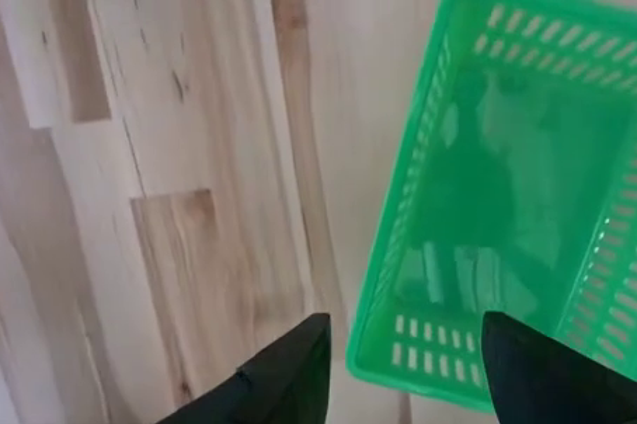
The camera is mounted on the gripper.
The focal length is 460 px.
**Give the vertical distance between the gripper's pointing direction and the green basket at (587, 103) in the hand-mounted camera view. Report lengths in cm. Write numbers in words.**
Five centimetres up

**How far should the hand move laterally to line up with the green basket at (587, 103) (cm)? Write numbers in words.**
Nine centimetres to the right

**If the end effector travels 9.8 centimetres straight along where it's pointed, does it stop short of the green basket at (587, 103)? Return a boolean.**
True

